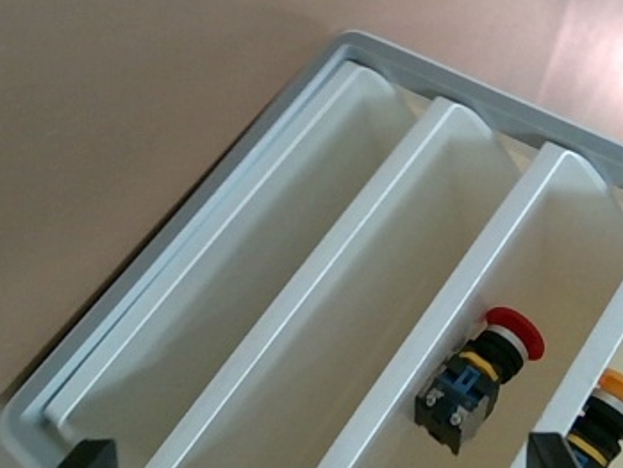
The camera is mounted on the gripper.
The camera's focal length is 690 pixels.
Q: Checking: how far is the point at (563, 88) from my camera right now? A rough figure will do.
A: 82 cm
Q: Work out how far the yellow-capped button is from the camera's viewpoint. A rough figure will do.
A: 34 cm
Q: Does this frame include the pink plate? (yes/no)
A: no
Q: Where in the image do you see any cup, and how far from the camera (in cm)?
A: no cup in this image
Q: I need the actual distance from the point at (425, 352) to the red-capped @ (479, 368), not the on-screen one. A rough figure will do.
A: 6 cm
